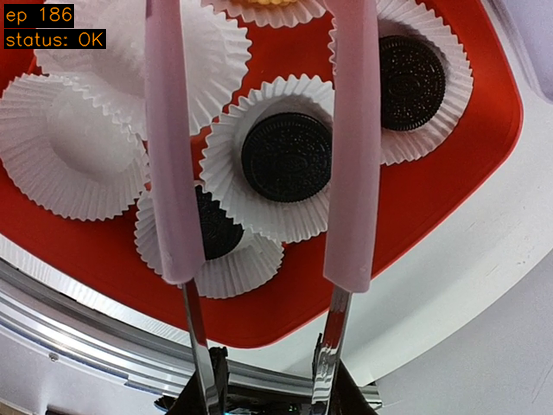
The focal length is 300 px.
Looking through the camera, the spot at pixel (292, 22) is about 9.6 centimetres away.
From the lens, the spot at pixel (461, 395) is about 29.9 centimetres away.
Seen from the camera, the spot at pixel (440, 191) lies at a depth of 11.8 centimetres.
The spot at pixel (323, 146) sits 13.4 centimetres from the camera.
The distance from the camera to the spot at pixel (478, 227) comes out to 20.8 centimetres.
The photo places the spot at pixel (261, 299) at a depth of 17.0 centimetres.
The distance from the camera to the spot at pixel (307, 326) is 25.1 centimetres.
